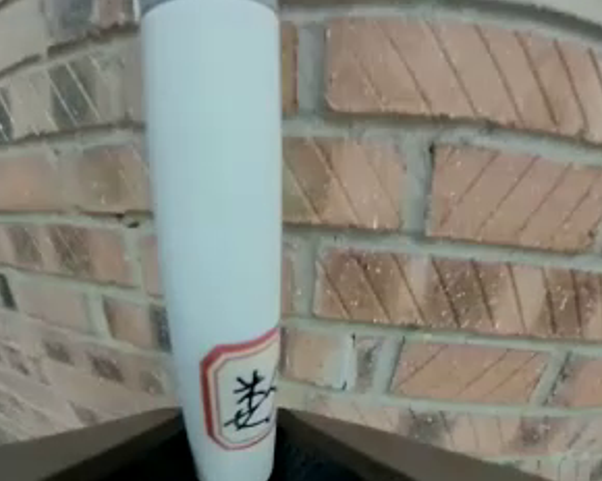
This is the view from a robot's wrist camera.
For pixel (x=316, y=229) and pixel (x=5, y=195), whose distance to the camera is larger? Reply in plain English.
Pixel (x=5, y=195) is more distant.
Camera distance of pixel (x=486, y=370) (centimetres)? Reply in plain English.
Estimated at 19.7cm.
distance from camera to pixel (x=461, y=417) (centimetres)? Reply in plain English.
Roughly 21.4cm from the viewpoint.
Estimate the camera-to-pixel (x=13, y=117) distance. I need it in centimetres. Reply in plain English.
Pixel (x=13, y=117) sits about 18.1cm away.
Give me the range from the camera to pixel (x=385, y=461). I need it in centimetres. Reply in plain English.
About 6.7cm from the camera.
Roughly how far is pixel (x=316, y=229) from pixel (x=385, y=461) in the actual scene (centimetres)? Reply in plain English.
Looks like 12.9cm.
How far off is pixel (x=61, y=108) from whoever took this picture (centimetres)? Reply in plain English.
Its depth is about 17.5cm.
